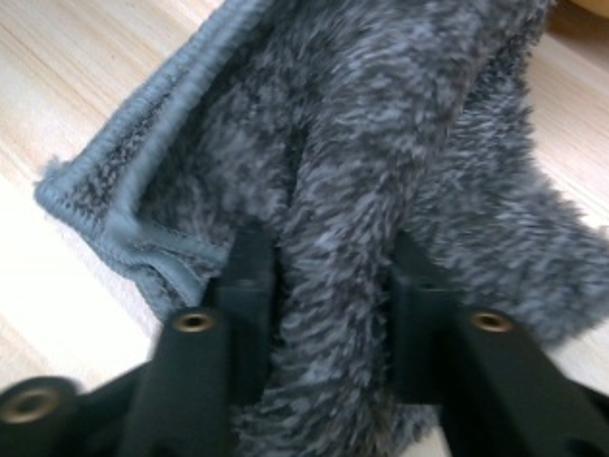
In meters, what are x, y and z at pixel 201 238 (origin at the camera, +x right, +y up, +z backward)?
(-0.023, -0.002, -0.092)

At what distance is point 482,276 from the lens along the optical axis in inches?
3.89

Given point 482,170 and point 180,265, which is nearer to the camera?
point 180,265

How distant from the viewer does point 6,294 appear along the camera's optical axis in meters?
0.120

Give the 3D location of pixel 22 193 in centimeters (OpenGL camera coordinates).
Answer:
(-8.9, 1.1, -12.7)

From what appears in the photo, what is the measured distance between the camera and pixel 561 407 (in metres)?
0.051

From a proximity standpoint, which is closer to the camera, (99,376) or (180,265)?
(180,265)

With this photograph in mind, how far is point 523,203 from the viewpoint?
0.105 meters

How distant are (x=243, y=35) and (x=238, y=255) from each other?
0.043m

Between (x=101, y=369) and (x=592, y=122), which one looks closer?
(x=101, y=369)

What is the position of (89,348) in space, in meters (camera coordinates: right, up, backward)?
(-0.062, -0.034, -0.117)

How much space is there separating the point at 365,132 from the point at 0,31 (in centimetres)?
14.2

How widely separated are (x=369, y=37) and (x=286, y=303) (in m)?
0.057

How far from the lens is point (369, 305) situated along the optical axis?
8.0 cm

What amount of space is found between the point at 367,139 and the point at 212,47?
1.36 inches

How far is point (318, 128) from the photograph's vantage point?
0.289 feet

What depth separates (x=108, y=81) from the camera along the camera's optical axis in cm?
13.7

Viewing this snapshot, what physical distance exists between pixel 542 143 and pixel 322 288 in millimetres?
97

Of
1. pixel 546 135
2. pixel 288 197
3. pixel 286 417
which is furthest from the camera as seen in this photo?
pixel 546 135

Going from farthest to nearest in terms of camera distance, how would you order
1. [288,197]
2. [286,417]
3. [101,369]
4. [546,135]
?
[546,135]
[101,369]
[288,197]
[286,417]

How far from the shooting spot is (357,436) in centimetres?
7.7

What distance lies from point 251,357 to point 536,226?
72 millimetres

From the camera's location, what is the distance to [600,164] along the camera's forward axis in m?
0.135
